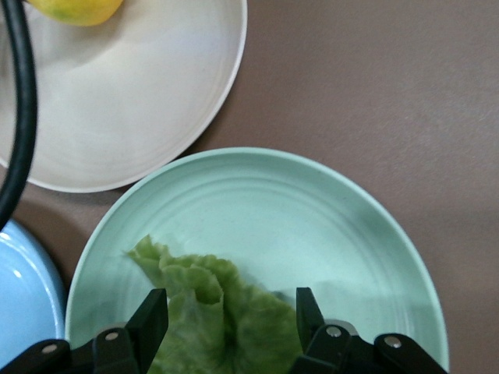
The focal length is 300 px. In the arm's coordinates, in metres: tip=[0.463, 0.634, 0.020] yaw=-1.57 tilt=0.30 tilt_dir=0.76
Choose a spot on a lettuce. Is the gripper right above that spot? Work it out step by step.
Lettuce: pixel (210, 312)
Spot straight below the gripper: (231, 297)
Gap right in the picture ≈ -0.008 m
Gap up in the picture ≈ -0.004 m
Picture right, in the arm's axes = (cos(yaw), sin(yaw)) = (cos(-1.57), sin(-1.57)) = (0.001, -1.000)
Picture up, in the arm's axes = (-sin(yaw), cos(yaw)) = (1.000, 0.001)
Move = gap right * picture right + gap up * picture up = -0.008 * (0.001, -1.000) + (-0.004) * (1.000, 0.001) = (-0.004, 0.008) m
Target = tip + move = (0.463, 0.634) + (-0.004, 0.008) = (0.459, 0.642) m
Length of the move = sqrt((-0.004)^2 + 0.008^2) = 0.009 m
Lined up (within 0.02 m)? 0.009 < 0.02, so yes
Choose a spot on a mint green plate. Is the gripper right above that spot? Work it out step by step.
Mint green plate: pixel (312, 218)
Spot straight below the gripper: (231, 297)
Gap right in the picture ≈ 0.044 m
Gap up in the picture ≈ 0.043 m
Picture right, in the arm's axes = (cos(yaw), sin(yaw)) = (cos(-1.57), sin(-1.57)) = (0.001, -1.000)
Picture up, in the arm's axes = (-sin(yaw), cos(yaw)) = (1.000, 0.001)
Move = gap right * picture right + gap up * picture up = 0.044 * (0.001, -1.000) + 0.043 * (1.000, 0.001) = (0.043, -0.044) m
Target = tip + move = (0.463, 0.634) + (0.043, -0.044) = (0.506, 0.590) m
Length of the move = sqrt(0.043^2 + (-0.044)^2) = 0.062 m
Lined up (within 0.02 m)? 0.062 >= 0.02, so no
